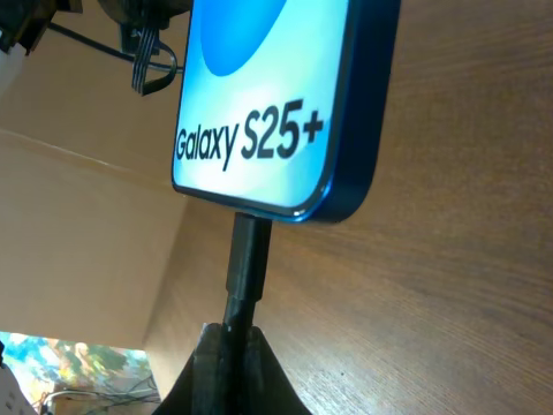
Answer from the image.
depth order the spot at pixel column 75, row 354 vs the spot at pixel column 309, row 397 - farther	The spot at pixel column 75, row 354
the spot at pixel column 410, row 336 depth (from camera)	0.298 m
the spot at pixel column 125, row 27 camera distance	0.234 m
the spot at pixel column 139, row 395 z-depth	2.543 m
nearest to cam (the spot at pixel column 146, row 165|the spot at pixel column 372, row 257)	The spot at pixel column 372, row 257
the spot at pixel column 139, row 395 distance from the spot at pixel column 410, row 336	2.773 m
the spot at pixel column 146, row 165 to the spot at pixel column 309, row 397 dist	0.628 m
